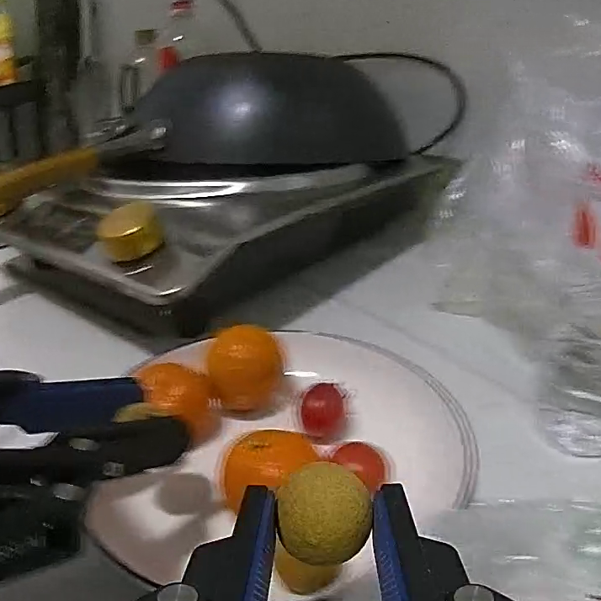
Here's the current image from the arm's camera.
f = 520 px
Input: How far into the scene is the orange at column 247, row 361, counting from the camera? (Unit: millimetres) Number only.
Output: 249
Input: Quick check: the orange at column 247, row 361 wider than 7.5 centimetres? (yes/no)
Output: no
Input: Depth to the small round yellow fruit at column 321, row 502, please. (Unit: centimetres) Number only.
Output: 11.3
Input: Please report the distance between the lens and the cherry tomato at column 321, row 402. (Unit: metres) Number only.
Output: 0.244
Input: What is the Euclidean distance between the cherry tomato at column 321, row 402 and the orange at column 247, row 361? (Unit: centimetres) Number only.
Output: 4.1
